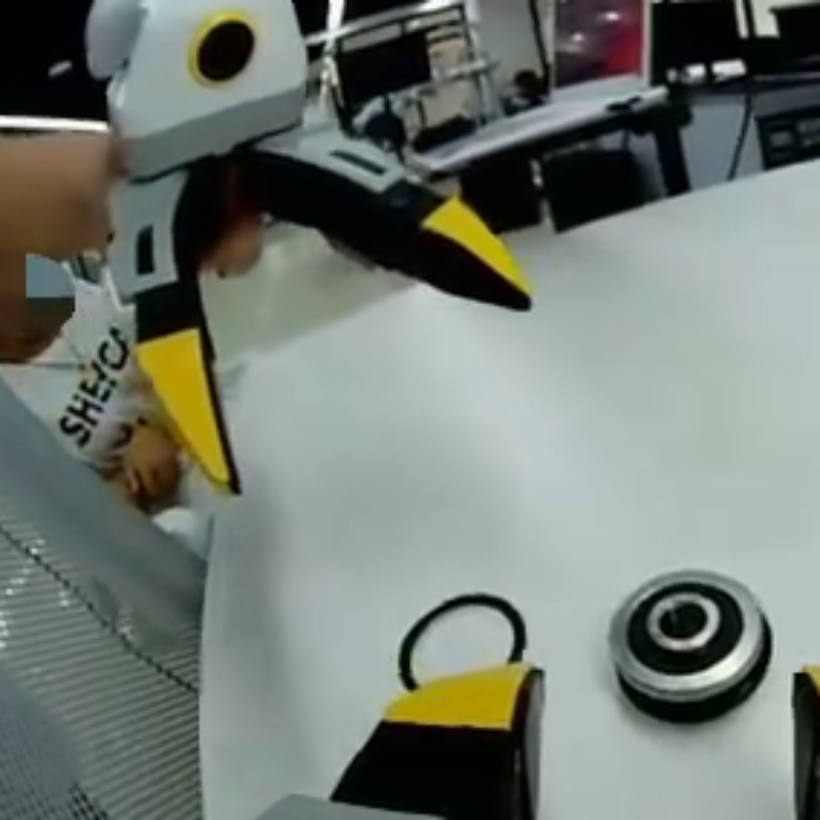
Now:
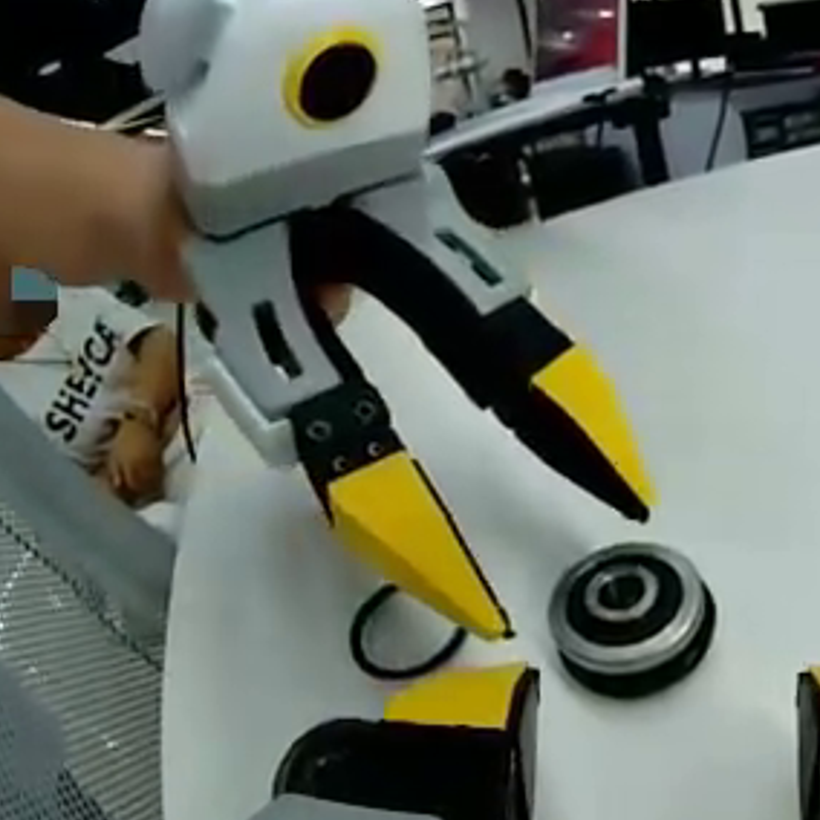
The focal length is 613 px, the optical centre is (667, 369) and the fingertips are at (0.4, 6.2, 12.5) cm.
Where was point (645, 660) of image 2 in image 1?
[706, 690]
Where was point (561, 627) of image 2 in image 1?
[622, 654]
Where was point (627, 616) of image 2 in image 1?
[689, 645]
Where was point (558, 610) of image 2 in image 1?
[619, 637]
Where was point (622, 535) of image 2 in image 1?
[671, 559]
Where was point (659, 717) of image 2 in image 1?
[713, 742]
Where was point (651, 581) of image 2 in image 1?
[712, 611]
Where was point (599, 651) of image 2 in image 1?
[660, 679]
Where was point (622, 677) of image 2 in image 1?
[681, 704]
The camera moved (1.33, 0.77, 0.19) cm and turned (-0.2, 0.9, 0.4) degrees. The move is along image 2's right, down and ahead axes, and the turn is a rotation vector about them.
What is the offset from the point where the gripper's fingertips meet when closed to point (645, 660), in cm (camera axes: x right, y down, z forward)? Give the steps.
In image 1: (706, 690)
Lens distortion: too large to triangulate
Estimated depth ≈ 13.4 cm
Right of the camera ≈ -0.5 cm
Down from the camera ≈ 6.9 cm
From the fingertips = (right, down, depth) - fingertips = (-0.5, 6.9, 13.4) - (0.4, 6.2, 12.5) = (-0.9, 0.7, 0.9) cm
Between the fingers? maybe
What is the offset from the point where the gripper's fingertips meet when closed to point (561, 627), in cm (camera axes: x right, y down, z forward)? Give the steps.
In image 1: (622, 654)
Lens distortion: too large to triangulate
Estimated depth ≈ 14.4 cm
Right of the camera ≈ -2.7 cm
Down from the camera ≈ 6.6 cm
From the fingertips = (right, down, depth) - fingertips = (-2.7, 6.6, 14.4) - (0.4, 6.2, 12.5) = (-3.1, 0.4, 1.9) cm
Between the fingers? no
